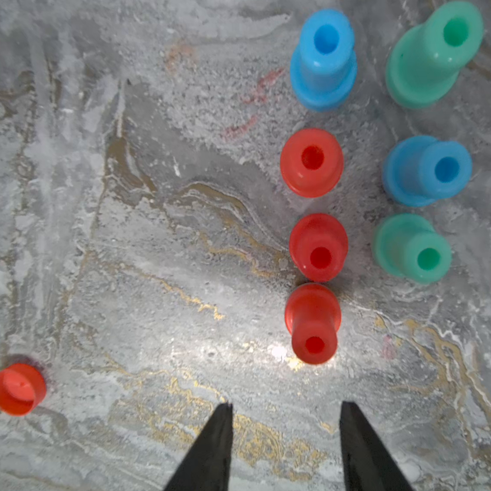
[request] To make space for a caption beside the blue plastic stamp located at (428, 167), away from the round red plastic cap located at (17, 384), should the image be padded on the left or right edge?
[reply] Right
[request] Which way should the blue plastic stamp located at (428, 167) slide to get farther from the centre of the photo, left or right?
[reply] Right
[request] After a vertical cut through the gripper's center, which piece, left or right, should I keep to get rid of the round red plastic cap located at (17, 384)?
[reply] Right
